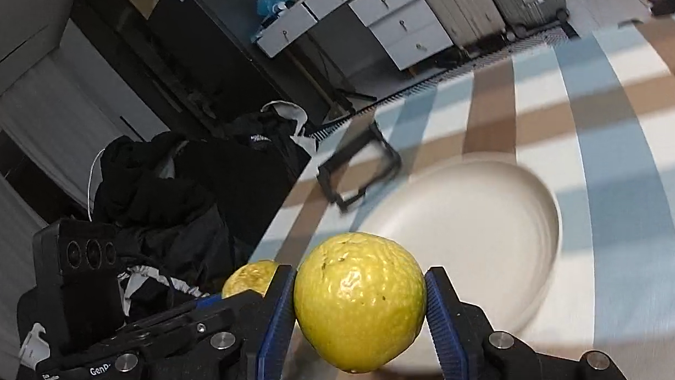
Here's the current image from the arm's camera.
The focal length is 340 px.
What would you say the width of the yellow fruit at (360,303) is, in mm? 46 mm
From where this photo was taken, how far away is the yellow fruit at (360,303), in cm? 10.0 cm
